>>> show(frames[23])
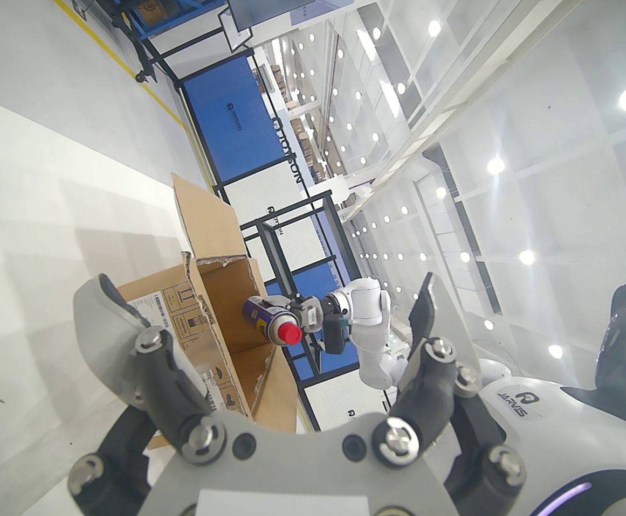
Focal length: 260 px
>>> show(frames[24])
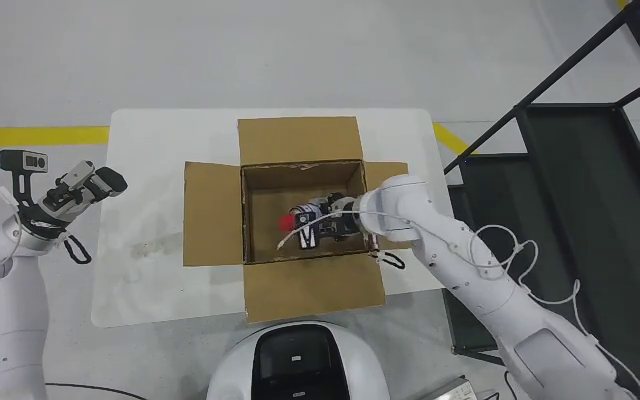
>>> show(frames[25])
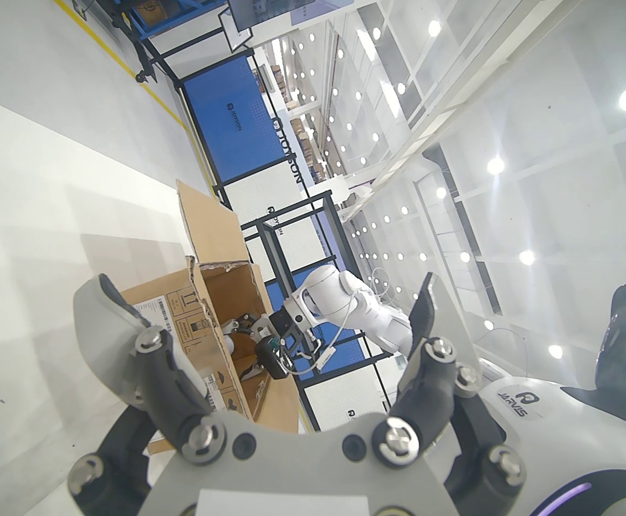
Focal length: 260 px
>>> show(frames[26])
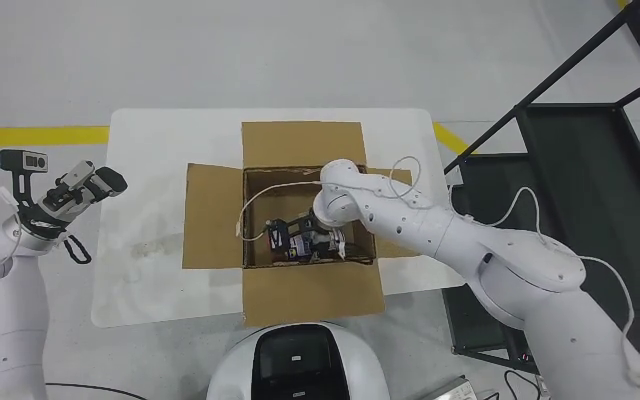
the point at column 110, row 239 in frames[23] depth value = 41 centimetres.
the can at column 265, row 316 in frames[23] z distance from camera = 47 centimetres.
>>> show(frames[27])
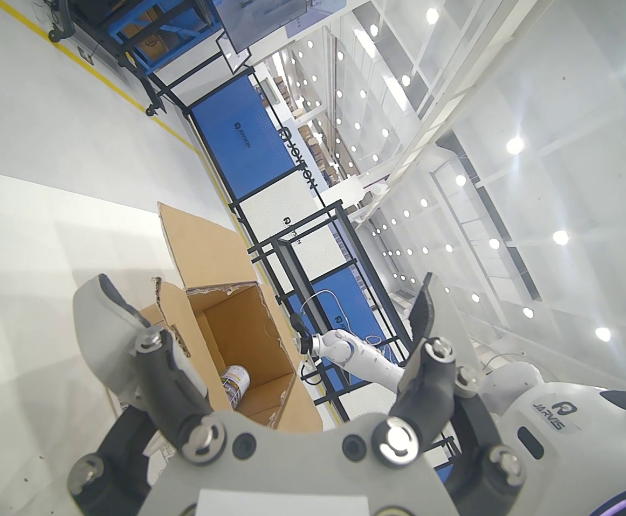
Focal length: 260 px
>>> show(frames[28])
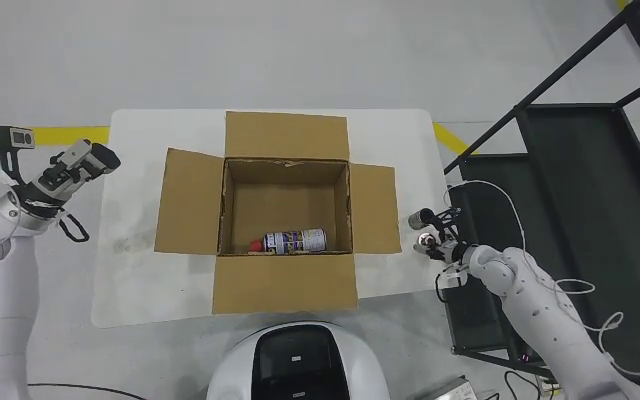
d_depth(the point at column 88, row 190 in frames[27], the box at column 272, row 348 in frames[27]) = 68 centimetres.
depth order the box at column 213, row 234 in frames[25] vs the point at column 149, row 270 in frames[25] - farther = The point at column 149, row 270 in frames[25].
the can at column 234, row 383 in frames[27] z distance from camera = 48 centimetres.
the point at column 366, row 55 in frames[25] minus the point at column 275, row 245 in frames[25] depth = 319 centimetres.
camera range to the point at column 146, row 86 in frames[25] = 239 centimetres.
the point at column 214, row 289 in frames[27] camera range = 39 centimetres.
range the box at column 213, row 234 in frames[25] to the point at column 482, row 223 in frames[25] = 542 centimetres.
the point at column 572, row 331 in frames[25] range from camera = 392 centimetres.
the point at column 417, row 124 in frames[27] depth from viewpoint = 484 centimetres.
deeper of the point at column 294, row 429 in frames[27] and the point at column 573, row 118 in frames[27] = The point at column 573, row 118 in frames[27].
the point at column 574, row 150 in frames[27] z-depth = 334 centimetres.
